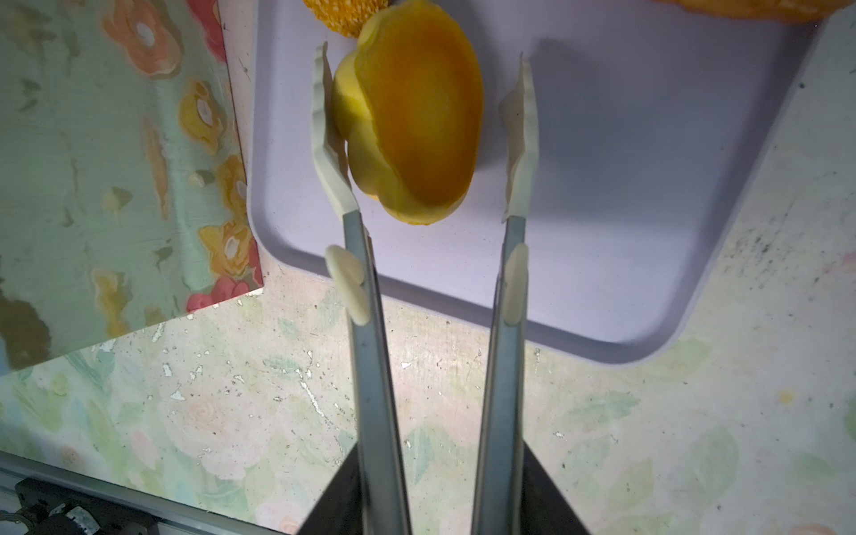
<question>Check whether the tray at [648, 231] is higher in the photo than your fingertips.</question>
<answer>Yes.</answer>
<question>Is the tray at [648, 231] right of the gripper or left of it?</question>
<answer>Measured against the claw, the tray at [648, 231] lies right.</answer>
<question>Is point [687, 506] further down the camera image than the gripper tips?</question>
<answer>Yes.</answer>
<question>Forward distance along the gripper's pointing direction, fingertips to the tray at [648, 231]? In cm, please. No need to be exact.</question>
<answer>Along the tool axis, the tray at [648, 231] sits beyond the tool tip by 9 centimetres.</answer>
